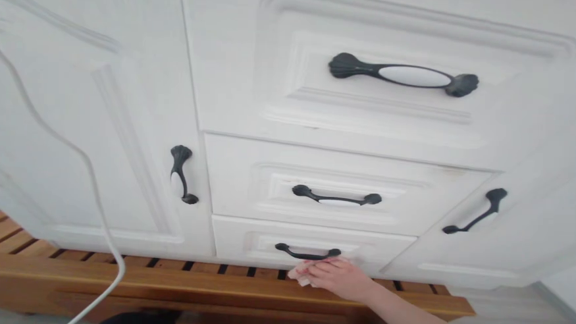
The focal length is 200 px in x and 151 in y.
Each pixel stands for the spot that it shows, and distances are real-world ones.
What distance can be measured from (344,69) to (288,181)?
0.188m

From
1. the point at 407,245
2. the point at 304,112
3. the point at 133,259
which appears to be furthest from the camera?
the point at 133,259

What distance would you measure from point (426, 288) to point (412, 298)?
0.086 metres

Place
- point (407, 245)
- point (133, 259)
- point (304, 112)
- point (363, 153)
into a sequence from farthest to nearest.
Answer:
1. point (133, 259)
2. point (407, 245)
3. point (363, 153)
4. point (304, 112)

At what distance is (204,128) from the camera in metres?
0.256

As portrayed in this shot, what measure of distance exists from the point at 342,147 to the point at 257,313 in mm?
650

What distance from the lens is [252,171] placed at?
294mm

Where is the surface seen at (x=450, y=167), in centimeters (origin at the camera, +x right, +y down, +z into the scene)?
(22.1, 1.0, 26.9)

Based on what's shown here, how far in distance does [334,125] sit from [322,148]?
0.136ft

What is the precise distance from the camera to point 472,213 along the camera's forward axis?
1.047ft

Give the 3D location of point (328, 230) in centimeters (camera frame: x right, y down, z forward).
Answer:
(7.8, 17.6, 37.4)

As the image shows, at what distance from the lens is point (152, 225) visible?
403mm

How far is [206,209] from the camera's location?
361 millimetres

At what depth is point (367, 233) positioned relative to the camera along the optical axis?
374mm

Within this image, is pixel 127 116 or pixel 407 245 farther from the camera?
pixel 407 245

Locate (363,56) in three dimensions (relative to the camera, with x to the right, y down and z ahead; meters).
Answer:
(0.066, -0.121, 0.191)

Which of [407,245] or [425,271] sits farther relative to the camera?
[425,271]

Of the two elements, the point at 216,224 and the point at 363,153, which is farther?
the point at 216,224

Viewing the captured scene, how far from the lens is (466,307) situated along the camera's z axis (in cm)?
45.4

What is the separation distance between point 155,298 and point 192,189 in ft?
1.497

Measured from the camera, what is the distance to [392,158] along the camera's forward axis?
26.4 cm

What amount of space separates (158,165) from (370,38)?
0.321m

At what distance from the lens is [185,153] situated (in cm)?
28.1
